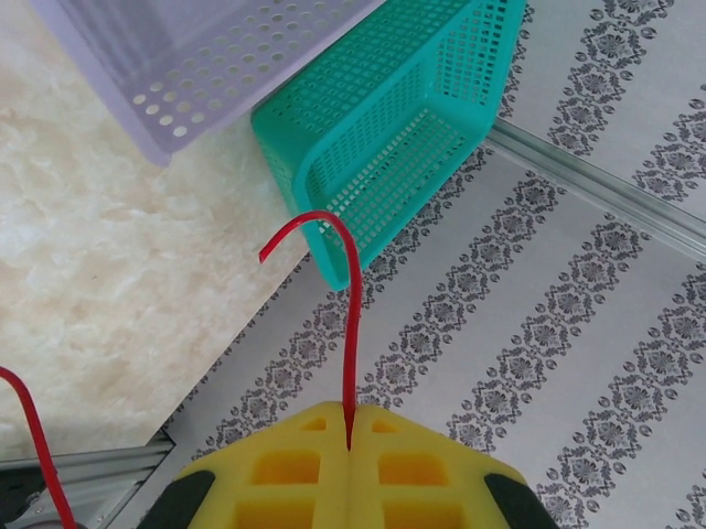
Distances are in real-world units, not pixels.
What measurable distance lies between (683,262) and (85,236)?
0.738 metres

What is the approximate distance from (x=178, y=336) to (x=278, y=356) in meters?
0.206

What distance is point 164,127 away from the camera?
0.913 ft

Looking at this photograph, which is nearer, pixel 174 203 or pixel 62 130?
pixel 62 130

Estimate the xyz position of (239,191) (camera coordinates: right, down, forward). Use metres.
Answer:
(-0.112, -0.081, 0.459)

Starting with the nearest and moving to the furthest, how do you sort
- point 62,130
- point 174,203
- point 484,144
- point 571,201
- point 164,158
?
point 164,158 → point 62,130 → point 174,203 → point 571,201 → point 484,144

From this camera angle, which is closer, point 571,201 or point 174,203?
point 174,203

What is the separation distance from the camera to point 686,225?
1.982ft

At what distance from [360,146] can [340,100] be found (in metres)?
0.215

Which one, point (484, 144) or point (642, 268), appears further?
point (484, 144)

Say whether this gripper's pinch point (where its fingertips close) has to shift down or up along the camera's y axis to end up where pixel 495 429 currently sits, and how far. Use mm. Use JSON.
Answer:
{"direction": "down", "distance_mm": 189}

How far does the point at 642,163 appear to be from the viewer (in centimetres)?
58.5

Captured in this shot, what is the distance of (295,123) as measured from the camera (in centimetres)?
37.4

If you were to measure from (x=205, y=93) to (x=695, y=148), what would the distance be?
558 millimetres

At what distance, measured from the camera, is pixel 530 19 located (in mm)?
523

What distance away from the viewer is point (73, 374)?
427mm

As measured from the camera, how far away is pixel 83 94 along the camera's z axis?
28.4cm

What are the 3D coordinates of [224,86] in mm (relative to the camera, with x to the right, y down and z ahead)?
(-82, -123, 292)

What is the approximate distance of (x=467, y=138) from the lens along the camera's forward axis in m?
0.625

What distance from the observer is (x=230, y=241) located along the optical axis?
0.498 meters

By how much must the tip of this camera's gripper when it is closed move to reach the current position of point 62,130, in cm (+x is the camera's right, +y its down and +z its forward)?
(-19.0, -12.6, 19.3)

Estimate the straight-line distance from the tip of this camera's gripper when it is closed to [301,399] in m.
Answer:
0.604

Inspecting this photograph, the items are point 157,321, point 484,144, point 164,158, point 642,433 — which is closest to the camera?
point 164,158

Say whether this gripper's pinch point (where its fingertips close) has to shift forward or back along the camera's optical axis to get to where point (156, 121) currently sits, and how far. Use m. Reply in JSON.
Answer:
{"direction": "forward", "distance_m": 0.187}

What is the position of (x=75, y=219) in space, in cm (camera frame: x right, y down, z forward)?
(-20.9, -3.7, 33.3)

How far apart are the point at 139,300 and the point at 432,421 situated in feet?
1.390

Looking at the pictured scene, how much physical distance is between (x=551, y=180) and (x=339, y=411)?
0.710 metres
